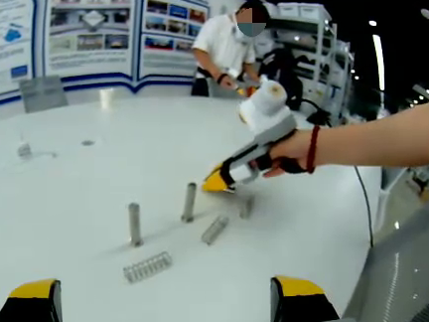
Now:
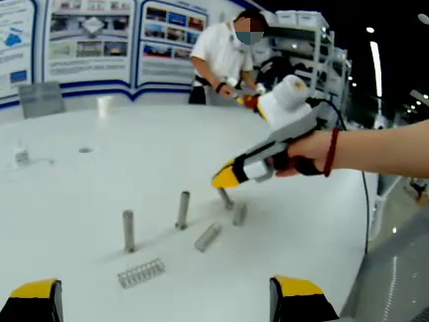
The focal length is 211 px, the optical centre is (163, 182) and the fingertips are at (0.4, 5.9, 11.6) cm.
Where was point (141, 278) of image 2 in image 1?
[148, 273]
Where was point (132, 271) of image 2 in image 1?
[138, 265]
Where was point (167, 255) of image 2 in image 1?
[174, 249]
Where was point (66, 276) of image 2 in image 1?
[66, 274]
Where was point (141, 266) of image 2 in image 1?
[147, 260]
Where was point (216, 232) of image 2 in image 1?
[223, 224]
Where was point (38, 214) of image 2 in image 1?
[40, 209]
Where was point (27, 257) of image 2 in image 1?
[28, 254]
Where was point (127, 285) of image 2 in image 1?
[133, 280]
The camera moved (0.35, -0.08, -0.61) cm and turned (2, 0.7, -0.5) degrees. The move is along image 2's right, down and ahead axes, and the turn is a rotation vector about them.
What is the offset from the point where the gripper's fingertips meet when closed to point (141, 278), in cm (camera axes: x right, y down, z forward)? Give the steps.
In image 1: (148, 273)
Lens distortion: small
Without the rotation = (148, 273) rotated by (-2, -0.7, 0.5) degrees = (144, 282)
Shift in y = 282 - 278 = 4 px, too small to triangulate
Depth by eye ~ 21.6 cm
Right of the camera ~ -2.4 cm
Down from the camera ~ 10.7 cm
From the fingertips = (right, down, depth) - fingertips = (-2.4, 10.7, 21.6) - (0.4, 5.9, 11.6) = (-2.8, 4.8, 10.0) cm
Would closing now pinch that exact spot? no
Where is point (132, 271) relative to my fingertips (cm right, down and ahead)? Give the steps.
In image 1: (138, 265)
Lens distortion: small
Without the rotation = (138, 265) rotated by (-2, -0.7, 0.5) degrees = (134, 274)
Shift in y = 274 - 271 = 3 px, too small to triangulate
Depth by eye ~ 21.7 cm
Right of the camera ~ -3.4 cm
Down from the camera ~ 9.9 cm
From the fingertips = (right, down, depth) - fingertips = (-3.4, 9.9, 21.7) - (0.4, 5.9, 11.6) = (-3.8, 4.0, 10.1) cm
Would closing now pinch that exact spot? no
